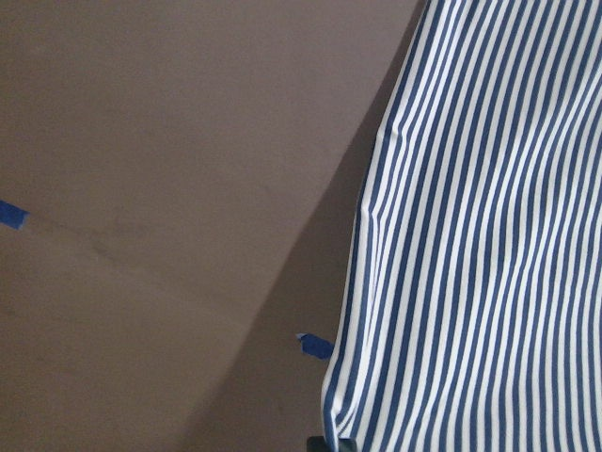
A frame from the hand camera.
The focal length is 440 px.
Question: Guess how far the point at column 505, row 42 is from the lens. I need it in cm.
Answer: about 24.6 cm

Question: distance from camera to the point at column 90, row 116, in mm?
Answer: about 213 mm

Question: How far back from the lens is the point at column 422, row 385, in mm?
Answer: about 227 mm

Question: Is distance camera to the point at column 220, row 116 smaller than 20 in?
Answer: yes

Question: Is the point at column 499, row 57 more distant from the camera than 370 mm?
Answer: no

